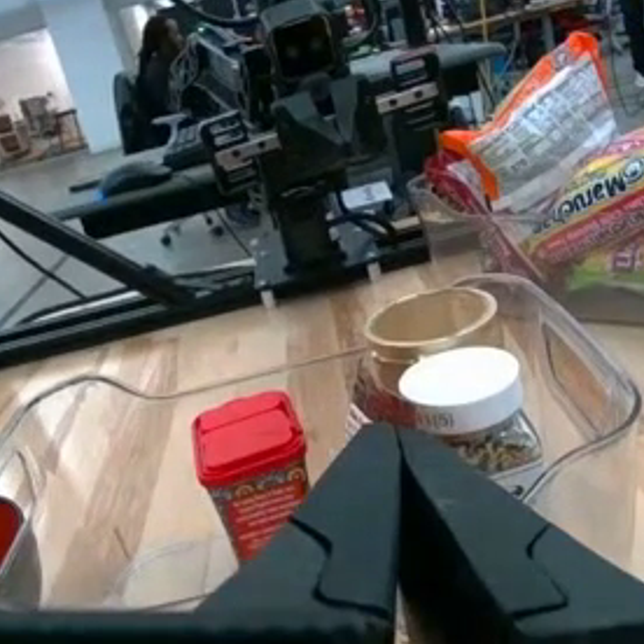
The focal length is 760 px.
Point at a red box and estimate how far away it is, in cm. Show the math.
Pixel: (246, 432)
Opposite edges: (210, 494), (304, 447)
Apparent span = √((304 - 210)² + (494 - 447)²) = 105 px
Real span ≈ 4.3 cm
Distance = focal length × real span / apparent span = 760 × 4.3 / 105 = 31.1 cm
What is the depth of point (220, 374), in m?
0.622
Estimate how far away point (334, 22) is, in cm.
55.9
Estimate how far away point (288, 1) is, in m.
0.577
